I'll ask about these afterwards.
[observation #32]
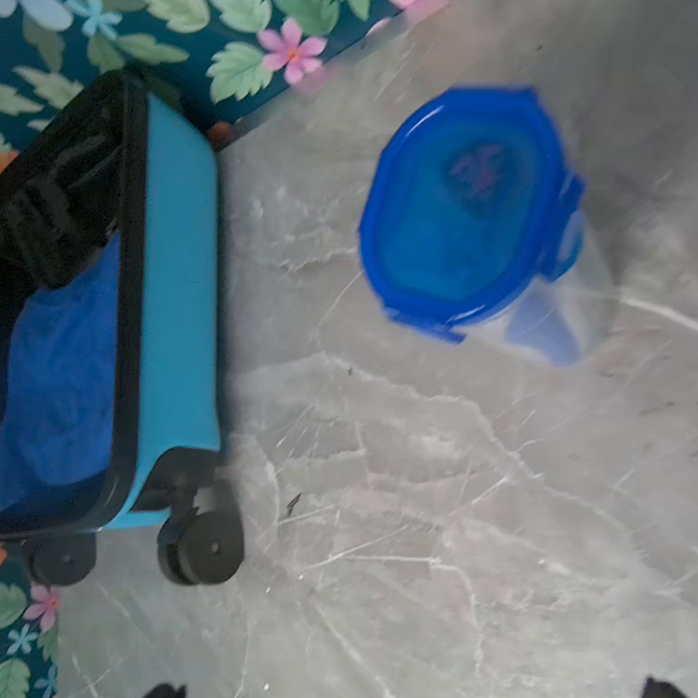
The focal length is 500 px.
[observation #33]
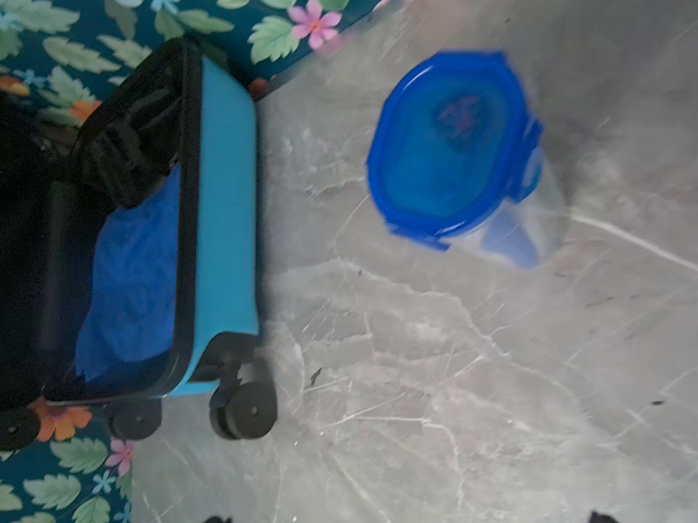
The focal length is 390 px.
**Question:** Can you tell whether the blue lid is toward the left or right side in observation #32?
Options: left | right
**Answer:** right

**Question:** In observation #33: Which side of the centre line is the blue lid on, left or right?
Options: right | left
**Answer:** right

